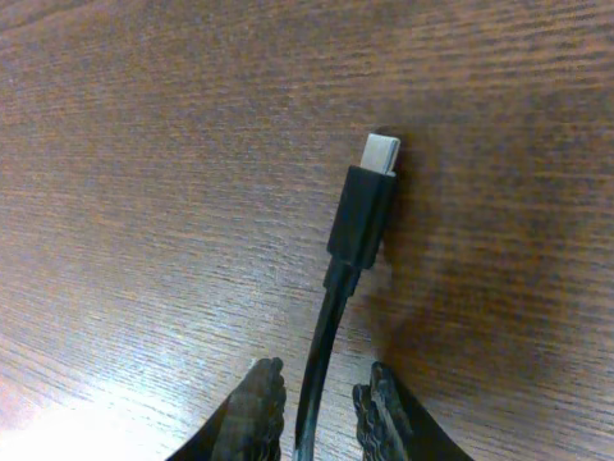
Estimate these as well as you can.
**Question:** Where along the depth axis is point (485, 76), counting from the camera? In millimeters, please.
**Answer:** 71 mm.

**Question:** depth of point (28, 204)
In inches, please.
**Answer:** 7.3 in.

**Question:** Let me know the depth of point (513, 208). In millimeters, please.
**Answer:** 73 mm or so.

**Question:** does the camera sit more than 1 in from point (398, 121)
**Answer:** Yes

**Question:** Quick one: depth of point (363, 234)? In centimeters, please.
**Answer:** About 8.1 cm from the camera.

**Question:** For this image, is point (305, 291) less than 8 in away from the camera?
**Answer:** Yes

